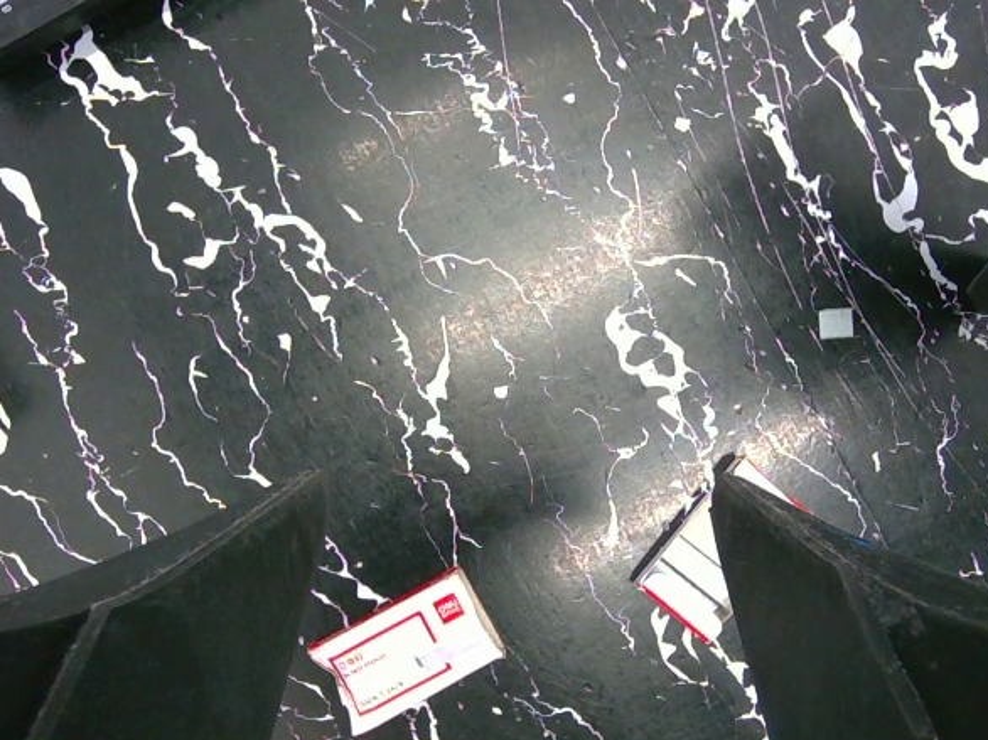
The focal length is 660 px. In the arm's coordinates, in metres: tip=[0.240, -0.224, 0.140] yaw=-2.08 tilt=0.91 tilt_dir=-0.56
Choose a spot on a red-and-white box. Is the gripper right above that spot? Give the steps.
Red-and-white box: at (432, 636)
Going straight down, the gripper lands at: (501, 463)
Gap right in the image ≈ -0.027 m
Gap up in the image ≈ -0.068 m
Image right, in the arm's axes = (cos(yaw), sin(yaw)) = (cos(-2.08), sin(-2.08)) = (-0.487, -0.873)
Image up, in the arm's axes = (-sin(yaw), cos(yaw)) = (0.873, -0.487)
Move = gap right * image right + gap up * image up = -0.027 * (-0.487, -0.873) + (-0.068) * (0.873, -0.487) = (-0.046, 0.057) m
Goal = tip + move = (0.240, -0.224) + (-0.046, 0.057) = (0.194, -0.167) m
Distance to move = sqrt((-0.046)^2 + 0.057^2) = 0.073 m
Lined up (within 0.02 m)? 0.073 >= 0.02, so no
